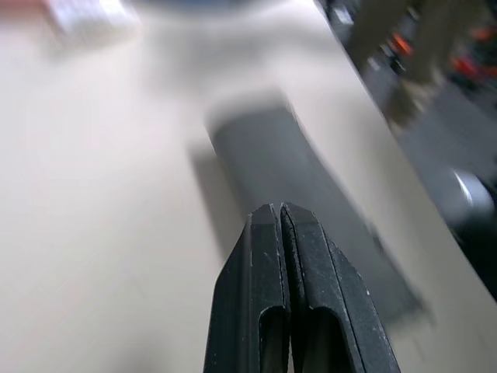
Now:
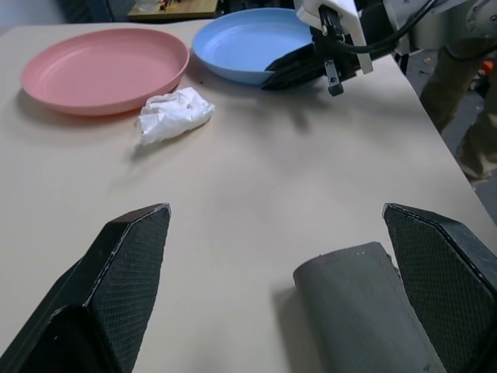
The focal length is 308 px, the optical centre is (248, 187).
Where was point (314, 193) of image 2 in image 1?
[233, 88]
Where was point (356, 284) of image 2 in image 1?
[265, 132]
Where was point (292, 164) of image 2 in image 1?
[213, 67]
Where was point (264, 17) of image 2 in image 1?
out of view
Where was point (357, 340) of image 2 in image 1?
[264, 169]
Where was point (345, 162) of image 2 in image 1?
[263, 67]
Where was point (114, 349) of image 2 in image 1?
on the gripper
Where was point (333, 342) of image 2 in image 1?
[244, 173]
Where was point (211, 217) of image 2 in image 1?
[133, 105]
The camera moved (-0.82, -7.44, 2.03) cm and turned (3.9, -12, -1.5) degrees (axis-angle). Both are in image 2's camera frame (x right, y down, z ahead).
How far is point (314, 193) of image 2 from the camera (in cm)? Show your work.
Same point in image 1: (233, 88)
Lens distortion: small
Without the rotation = (233, 88) rotated by (-3.9, 12, 1.5) degrees = (300, 110)
Disparity in y = 110 - 193 = -83 px
Pixels from centre = 110 - 187 = -77 px
Depth = (focal length * move down - pixels from centre * move ahead) / disparity = (308 * (-7.44) - (-77) * 2.03) / (-83) = (-2291.52 - (-156.31)) / (-83) = -2135.21 / (-83) = 25.7 cm
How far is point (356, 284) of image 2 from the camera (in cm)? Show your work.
Same point in image 1: (265, 132)
Lens distortion: small
Without the rotation = (265, 132) rotated by (-3.9, 12, 1.5) degrees = (332, 153)
Disparity in y = 153 - 284 = -131 px
Pixels from centre = 153 - 187 = -34 px
Depth = (focal length * move down - pixels from centre * move ahead) / disparity = (308 * (-7.44) - (-34) * 2.03) / (-131) = (-2291.52 - (-69.02)) / (-131) = -2222.5 / (-131) = 17.0 cm
